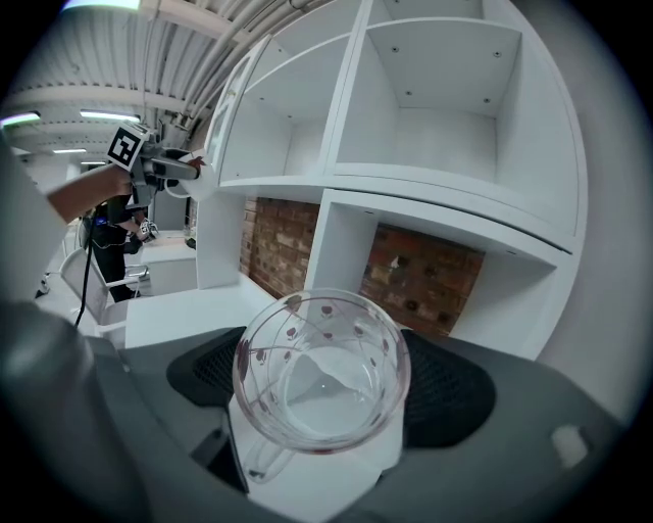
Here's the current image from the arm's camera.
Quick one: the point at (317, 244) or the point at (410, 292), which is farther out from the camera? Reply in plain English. I think the point at (410, 292).
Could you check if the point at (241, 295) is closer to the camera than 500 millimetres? Nope
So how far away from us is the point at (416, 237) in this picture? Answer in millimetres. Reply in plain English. The camera is 407 millimetres from the point at (416, 237).
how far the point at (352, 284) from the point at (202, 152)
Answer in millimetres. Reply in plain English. Close to 439 millimetres.
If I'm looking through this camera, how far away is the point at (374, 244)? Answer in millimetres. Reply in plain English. Estimated at 482 millimetres.
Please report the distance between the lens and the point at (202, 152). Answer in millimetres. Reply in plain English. I'd estimate 234 millimetres.
